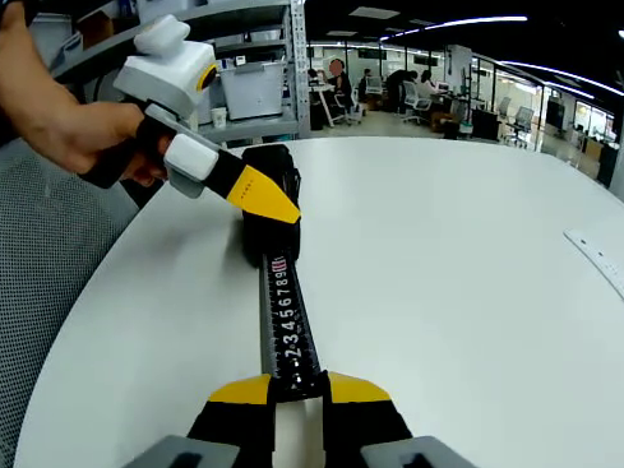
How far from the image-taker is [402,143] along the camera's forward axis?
1.815 feet

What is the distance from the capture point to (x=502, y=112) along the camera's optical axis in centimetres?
415.3

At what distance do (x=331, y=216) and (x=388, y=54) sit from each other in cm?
651.0

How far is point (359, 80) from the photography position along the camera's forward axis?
17.237ft

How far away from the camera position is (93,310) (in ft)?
0.564

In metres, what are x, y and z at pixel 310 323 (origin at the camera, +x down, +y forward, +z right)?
(0.058, 0.169, -0.001)

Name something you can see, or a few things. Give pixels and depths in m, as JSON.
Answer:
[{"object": "case", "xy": [271, 239], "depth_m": 0.203}]

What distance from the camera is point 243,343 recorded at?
15.5 centimetres

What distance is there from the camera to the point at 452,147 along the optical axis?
55.8 cm

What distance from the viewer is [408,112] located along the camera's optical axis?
14.913 ft

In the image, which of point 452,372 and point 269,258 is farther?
point 269,258

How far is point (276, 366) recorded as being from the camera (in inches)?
4.57

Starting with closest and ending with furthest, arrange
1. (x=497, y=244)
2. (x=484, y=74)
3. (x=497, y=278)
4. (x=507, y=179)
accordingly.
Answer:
(x=497, y=278), (x=497, y=244), (x=507, y=179), (x=484, y=74)

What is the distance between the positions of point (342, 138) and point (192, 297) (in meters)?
0.505

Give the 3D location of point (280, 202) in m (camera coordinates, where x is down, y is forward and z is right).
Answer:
(-0.023, 0.190, -0.023)

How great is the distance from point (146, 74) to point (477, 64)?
21.979ft

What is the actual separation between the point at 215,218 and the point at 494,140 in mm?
5206

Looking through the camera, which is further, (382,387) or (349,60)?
(349,60)
